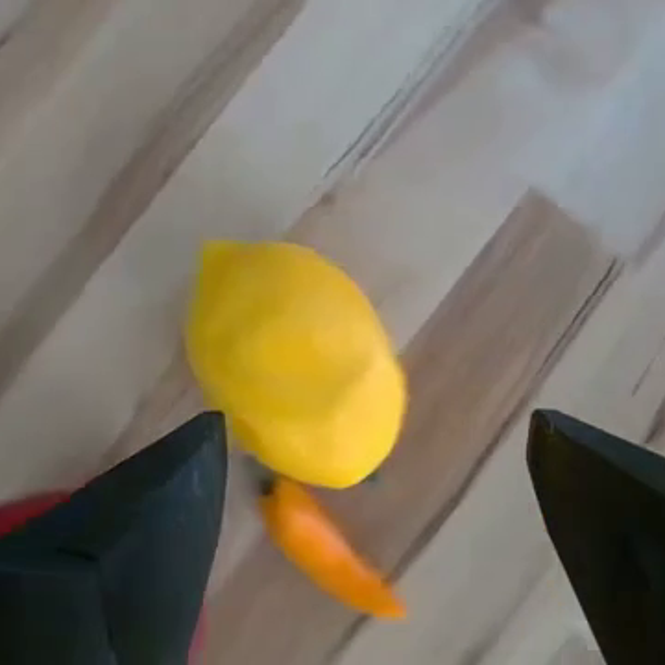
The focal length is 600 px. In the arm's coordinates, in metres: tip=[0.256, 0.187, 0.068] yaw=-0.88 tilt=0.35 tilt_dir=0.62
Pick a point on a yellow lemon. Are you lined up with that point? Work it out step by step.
Yellow lemon: pixel (292, 361)
Where the gripper would land: (373, 412)
Offset right in the picture ≈ -0.019 m
Offset up in the picture ≈ 0.012 m
Picture right, in the arm's axes = (cos(yaw), sin(yaw)) = (cos(-0.88), sin(-0.88)) = (0.637, -0.771)
Picture up, in the arm's axes = (-sin(yaw), cos(yaw)) = (0.771, 0.637)
Move = offset right × picture right + offset up × picture up = -0.019 × (0.637, -0.771) + 0.012 × (0.771, 0.637) = (-0.003, 0.022) m
Goal = tip + move = (0.256, 0.187) + (-0.003, 0.022) = (0.253, 0.209) m
Length of the move = √((-0.003)² + 0.022²) = 0.022 m
Lined up (within 0.02 m)? 0.022 ≥ 0.02, so no
